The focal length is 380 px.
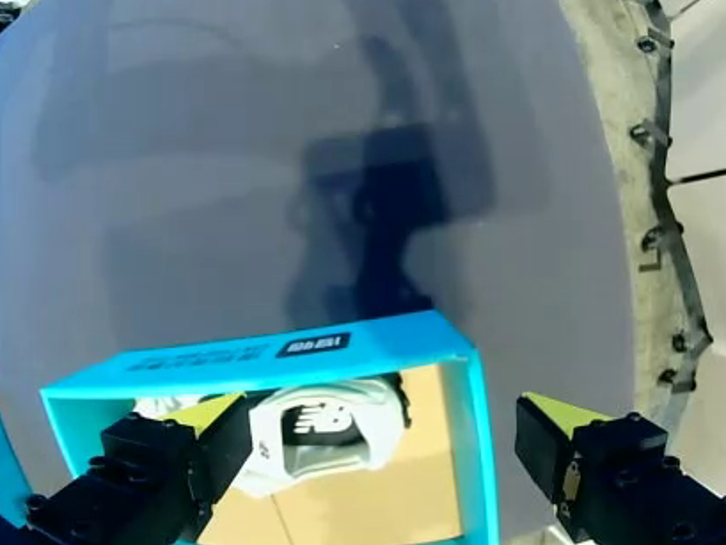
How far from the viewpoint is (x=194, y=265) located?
36.4 cm

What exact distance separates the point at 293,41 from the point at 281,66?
33mm

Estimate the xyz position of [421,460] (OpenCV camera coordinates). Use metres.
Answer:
(0.060, 0.204, 0.366)

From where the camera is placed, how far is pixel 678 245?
1.104 meters

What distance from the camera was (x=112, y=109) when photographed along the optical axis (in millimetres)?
357

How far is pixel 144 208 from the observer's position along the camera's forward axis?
1.190 feet

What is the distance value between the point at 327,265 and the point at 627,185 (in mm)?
1280

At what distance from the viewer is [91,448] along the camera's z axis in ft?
0.912

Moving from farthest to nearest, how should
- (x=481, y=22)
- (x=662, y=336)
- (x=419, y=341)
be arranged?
(x=662, y=336)
(x=481, y=22)
(x=419, y=341)

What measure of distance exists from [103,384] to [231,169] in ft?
0.786

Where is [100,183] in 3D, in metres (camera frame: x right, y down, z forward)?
(-0.319, -0.102, 0.363)

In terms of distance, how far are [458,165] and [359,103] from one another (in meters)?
0.118

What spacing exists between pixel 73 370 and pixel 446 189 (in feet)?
1.695

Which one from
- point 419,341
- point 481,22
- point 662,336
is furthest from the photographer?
point 662,336

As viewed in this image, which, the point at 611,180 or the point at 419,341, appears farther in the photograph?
the point at 611,180

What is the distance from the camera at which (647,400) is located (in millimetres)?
1148

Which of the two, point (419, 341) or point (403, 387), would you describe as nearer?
point (419, 341)

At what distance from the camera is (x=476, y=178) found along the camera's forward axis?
350mm

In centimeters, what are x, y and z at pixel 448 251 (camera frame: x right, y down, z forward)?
(8.2, -2.0, 35.5)

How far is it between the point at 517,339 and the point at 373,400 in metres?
0.173

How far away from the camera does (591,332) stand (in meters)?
0.356

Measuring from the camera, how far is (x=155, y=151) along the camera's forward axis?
1.177ft

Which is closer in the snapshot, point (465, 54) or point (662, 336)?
point (465, 54)
